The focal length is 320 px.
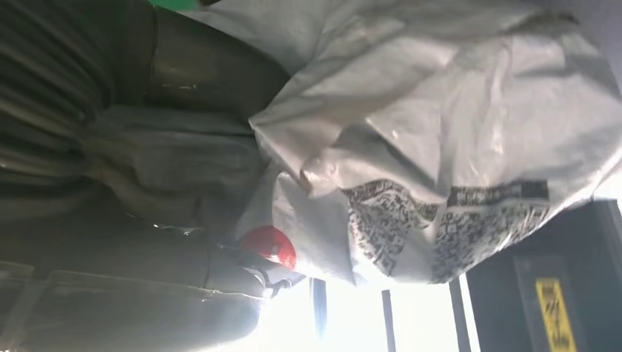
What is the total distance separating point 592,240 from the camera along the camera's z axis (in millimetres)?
336

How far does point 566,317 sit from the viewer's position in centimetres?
32.2

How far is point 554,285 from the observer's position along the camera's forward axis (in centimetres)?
33.2

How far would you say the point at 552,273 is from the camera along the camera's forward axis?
0.336 m

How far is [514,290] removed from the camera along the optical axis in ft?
1.114

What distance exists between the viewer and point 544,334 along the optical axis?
322 mm

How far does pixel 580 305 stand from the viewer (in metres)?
0.323

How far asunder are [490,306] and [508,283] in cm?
3.3

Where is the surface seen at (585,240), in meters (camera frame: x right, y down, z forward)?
(0.298, 0.065, 0.337)

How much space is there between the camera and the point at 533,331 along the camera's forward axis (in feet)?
1.068

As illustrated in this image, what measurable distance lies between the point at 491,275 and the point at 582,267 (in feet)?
0.294

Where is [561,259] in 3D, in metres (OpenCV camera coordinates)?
(0.272, 0.086, 0.337)
